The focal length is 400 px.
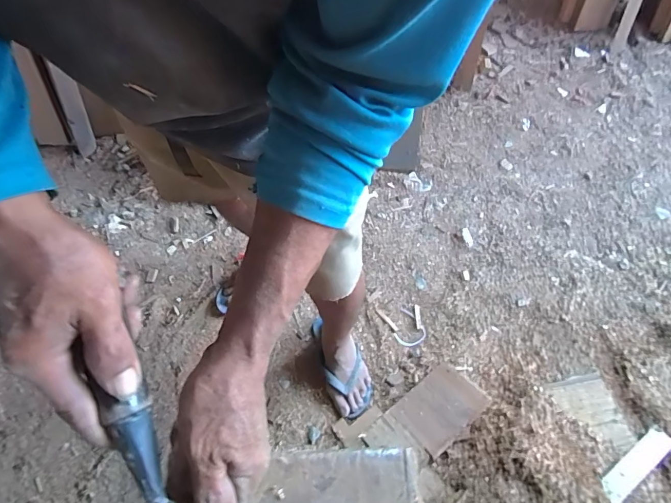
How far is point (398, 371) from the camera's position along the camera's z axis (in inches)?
39.41

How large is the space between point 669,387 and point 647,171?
0.720 m

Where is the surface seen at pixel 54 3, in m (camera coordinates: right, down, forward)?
(-0.154, -0.136, 0.220)

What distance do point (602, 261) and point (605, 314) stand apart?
0.166 metres

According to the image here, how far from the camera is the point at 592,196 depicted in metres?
1.242

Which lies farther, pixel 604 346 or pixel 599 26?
pixel 599 26

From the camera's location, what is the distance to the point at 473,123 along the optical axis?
1360 mm

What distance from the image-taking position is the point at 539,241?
46.16 inches

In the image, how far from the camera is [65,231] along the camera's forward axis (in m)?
0.247

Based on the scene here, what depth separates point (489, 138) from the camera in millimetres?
1338

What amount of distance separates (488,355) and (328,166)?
2.919 ft

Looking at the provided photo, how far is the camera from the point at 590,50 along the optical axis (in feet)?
4.996

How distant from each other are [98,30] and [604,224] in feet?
4.413

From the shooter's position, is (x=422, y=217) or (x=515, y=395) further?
(x=422, y=217)

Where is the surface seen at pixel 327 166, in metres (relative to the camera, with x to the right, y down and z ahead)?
(-0.006, -0.061, 0.282)

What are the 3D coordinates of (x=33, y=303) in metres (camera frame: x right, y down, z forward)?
(-0.173, 0.030, 0.229)

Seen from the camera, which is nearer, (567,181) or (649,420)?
(649,420)

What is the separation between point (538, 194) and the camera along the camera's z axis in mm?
1250

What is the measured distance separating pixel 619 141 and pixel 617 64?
377 millimetres

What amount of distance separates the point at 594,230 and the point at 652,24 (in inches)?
39.38

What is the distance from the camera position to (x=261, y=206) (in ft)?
1.027

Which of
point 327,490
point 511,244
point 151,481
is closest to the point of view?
point 151,481

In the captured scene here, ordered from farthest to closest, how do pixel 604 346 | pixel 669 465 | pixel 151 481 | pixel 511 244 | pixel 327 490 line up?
pixel 511 244
pixel 604 346
pixel 669 465
pixel 327 490
pixel 151 481
